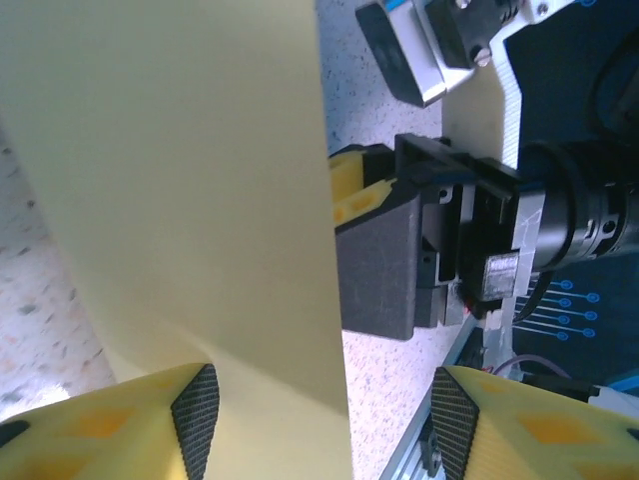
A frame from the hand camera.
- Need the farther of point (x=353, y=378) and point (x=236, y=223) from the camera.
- Point (x=353, y=378) is farther.
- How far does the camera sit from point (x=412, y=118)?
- Point (x=412, y=118) sits about 317 mm away.
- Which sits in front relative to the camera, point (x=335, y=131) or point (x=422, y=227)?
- Point (x=422, y=227), by the look of it.
